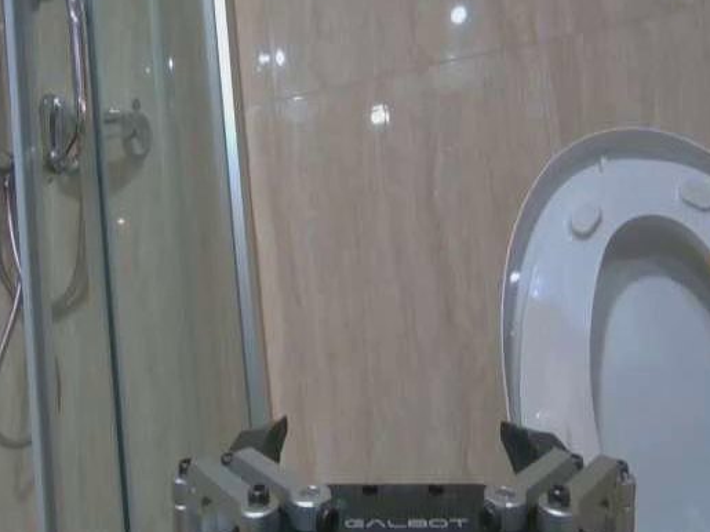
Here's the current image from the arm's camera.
The actual distance between pixel column 339, row 35 and pixel column 65, row 266 is close to 61.5 cm.
The z-distance from the camera to pixel column 65, row 155 is 47.7 cm.
Straight-line distance, pixel column 65, row 155 to pixel column 441, row 26: 65.9 cm.
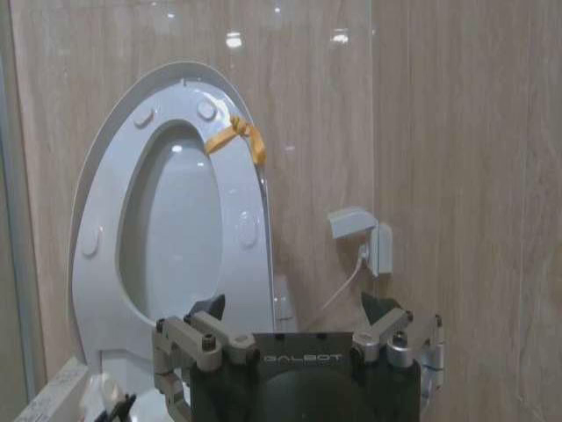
The actual distance between pixel column 456, row 174 and pixel column 357, row 209 is close to 33.0 cm.
The z-distance from the camera to pixel column 322, row 211 is 79.7 cm.
Straight-line distance, pixel column 316, row 65 to pixel column 322, row 211: 30.8 cm.
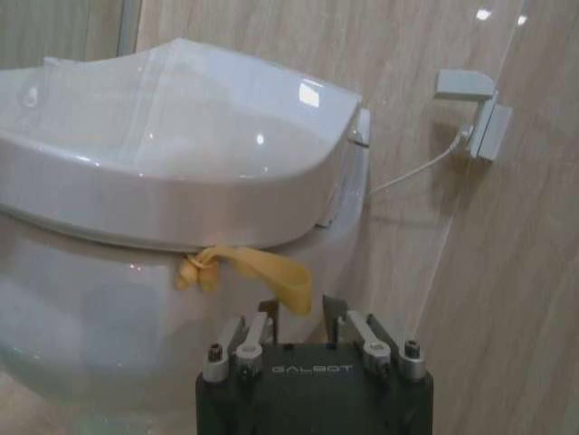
The actual distance between pixel column 545, row 408 and pixel column 487, row 407 is close to 9.8 cm.
The z-distance from the camera to pixel column 246, row 198 is 23.4 cm.
Straight-line distance, pixel column 62, row 28 to pixel column 555, row 322: 112.9 cm.
